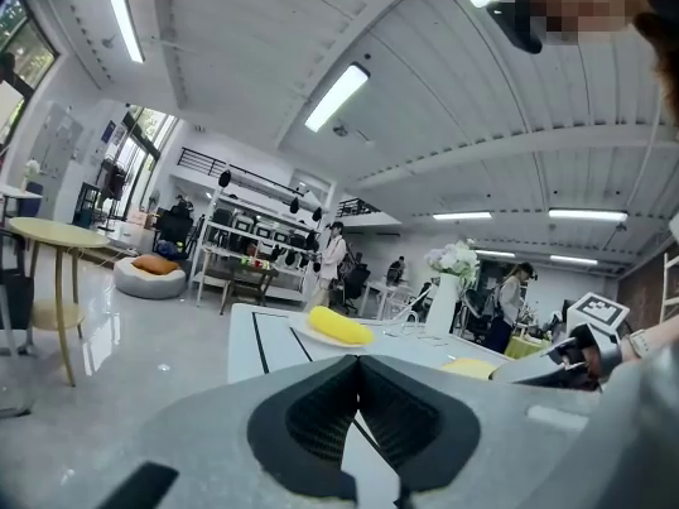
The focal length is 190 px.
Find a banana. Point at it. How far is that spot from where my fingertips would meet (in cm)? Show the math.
Where the fingertips would meet: at (371, 350), depth ≈ 11.0 cm
Banana: at (338, 326), depth ≈ 40.5 cm
Forward = object depth − fingertip depth = 40.5 − 11.0 = 29.5 cm
Right of the fingertips ≈ -5.0 cm
Down from the fingertips ≈ 8.6 cm
Total distance = √(forward² + right² + down²) = √(29.5² + (-5.0)² + 8.6²) = 31.1 cm
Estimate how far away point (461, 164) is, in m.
2.536
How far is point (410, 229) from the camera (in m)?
5.112
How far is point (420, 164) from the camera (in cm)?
281.2
